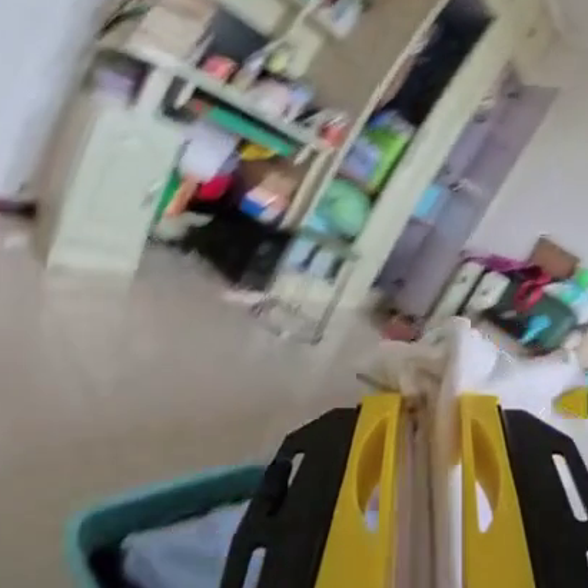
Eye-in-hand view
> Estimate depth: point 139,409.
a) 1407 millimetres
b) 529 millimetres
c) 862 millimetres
a) 1407 millimetres
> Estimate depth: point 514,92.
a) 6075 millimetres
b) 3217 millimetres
b) 3217 millimetres
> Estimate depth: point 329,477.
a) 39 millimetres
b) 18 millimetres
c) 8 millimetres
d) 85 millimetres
d) 85 millimetres
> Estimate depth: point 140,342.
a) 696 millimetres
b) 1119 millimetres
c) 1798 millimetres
c) 1798 millimetres
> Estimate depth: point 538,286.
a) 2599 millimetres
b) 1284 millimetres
a) 2599 millimetres
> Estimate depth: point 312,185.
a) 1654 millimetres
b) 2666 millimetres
b) 2666 millimetres
